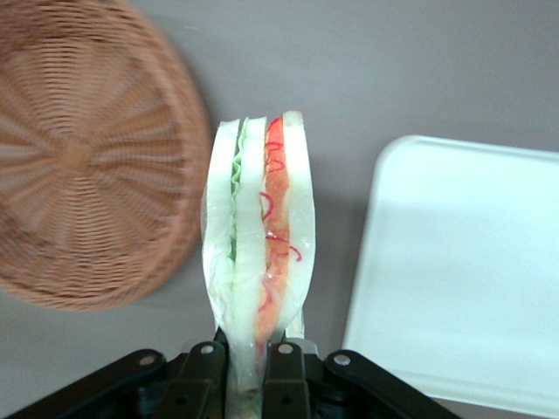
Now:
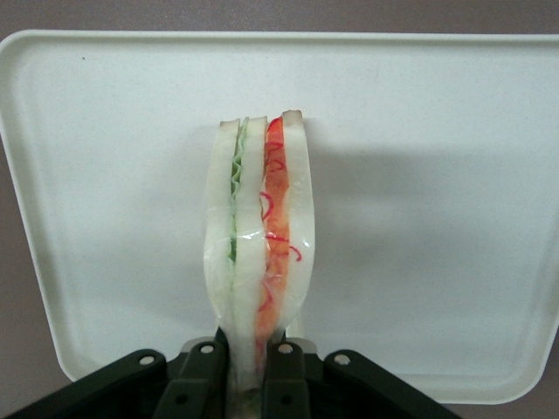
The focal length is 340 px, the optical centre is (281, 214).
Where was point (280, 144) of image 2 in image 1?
moved
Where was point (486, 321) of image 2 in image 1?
out of view
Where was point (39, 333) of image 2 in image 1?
[326, 332]
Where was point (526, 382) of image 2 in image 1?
out of view
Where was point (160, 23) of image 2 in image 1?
[498, 138]
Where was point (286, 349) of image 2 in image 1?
on the gripper
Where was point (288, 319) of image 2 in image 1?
moved
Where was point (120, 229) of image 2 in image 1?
[420, 264]
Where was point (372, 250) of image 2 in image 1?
out of view
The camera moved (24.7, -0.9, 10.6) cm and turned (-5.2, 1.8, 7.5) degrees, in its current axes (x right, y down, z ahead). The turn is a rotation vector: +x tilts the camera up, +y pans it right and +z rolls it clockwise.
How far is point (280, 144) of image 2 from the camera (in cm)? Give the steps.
Match in image 1: it moved, so can't triangulate
Estimated depth ≈ 16.6 cm
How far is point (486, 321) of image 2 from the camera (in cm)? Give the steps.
Match in image 1: out of view, so can't triangulate
Estimated depth ≈ 25.8 cm
